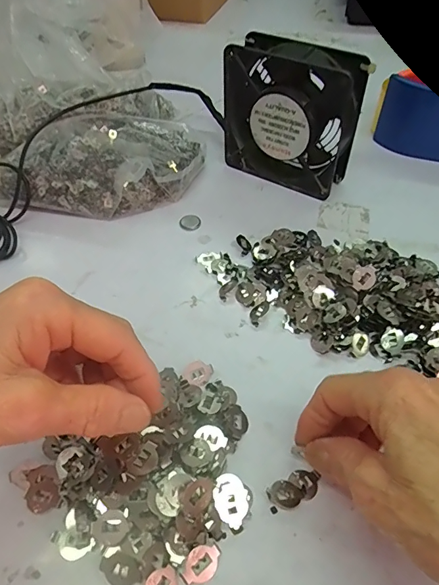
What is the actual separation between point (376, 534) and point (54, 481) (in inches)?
6.94

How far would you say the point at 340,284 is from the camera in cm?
31.9

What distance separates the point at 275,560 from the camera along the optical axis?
0.697 ft

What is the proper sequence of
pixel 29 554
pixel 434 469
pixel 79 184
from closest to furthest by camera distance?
pixel 434 469 < pixel 29 554 < pixel 79 184

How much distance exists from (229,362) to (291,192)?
8.15 inches

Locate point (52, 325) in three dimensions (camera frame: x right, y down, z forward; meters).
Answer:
(-0.068, 0.013, 0.172)

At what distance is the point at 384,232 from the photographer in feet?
1.236

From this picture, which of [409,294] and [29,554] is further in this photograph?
[409,294]

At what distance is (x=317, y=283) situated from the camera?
31.9 cm

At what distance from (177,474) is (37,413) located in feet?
0.311

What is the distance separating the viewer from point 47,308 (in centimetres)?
17.1

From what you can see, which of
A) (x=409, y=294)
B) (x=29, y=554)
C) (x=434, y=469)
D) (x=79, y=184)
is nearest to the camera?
(x=434, y=469)

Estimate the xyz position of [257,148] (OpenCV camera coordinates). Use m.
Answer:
(0.038, -0.144, 0.422)

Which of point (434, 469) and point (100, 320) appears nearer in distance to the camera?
point (434, 469)

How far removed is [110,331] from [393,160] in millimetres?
384

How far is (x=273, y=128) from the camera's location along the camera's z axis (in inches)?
15.33

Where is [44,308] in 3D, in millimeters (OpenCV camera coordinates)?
(-71, 7, 171)

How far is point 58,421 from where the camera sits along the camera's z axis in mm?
169

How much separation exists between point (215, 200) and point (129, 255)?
10.6 cm

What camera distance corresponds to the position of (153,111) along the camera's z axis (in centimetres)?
45.8

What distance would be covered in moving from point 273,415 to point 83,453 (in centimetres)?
11.6

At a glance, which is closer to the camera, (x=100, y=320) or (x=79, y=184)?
(x=100, y=320)

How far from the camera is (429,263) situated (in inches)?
13.56
